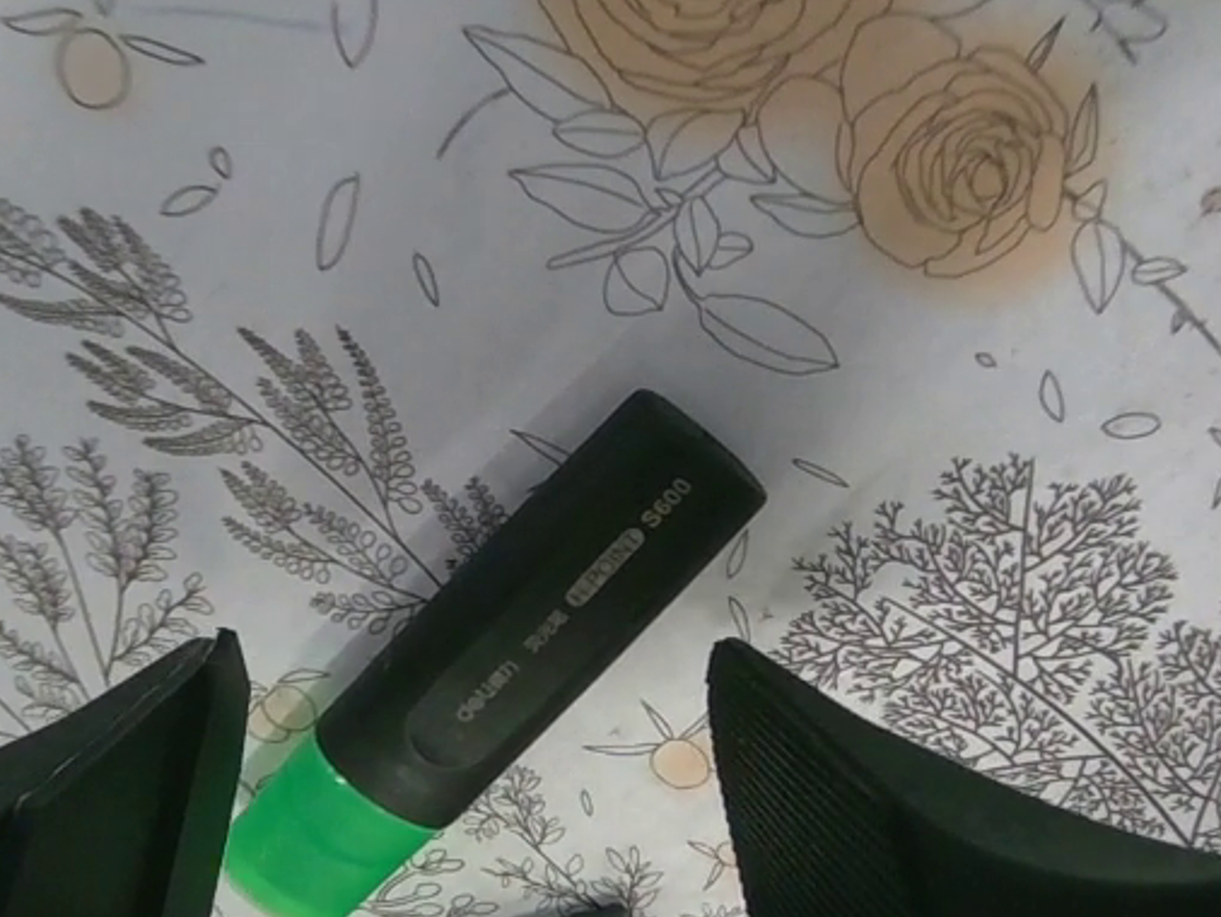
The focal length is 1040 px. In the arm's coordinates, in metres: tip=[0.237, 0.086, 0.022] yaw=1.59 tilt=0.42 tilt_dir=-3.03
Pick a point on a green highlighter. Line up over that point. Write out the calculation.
Green highlighter: at (546, 604)
Going straight down, the gripper lands at: (470, 648)
Offset right in the picture ≈ 0.011 m
Offset up in the picture ≈ 0.008 m
Picture right, in the arm's axes = (cos(yaw), sin(yaw)) = (cos(1.59), sin(1.59)) = (-0.019, 1.000)
Picture up, in the arm's axes = (-sin(yaw), cos(yaw)) = (-1.000, -0.019)
Move = offset right × picture right + offset up × picture up = 0.011 × (-0.019, 1.000) + 0.008 × (-1.000, -0.019) = (-0.008, 0.011) m
Target = tip + move = (0.237, 0.086) + (-0.008, 0.011) = (0.229, 0.097) m
Length of the move = √((-0.008)² + 0.011²) = 0.014 m
Lined up before the move (within 0.02 m)? 0.014 < 0.02, so yes
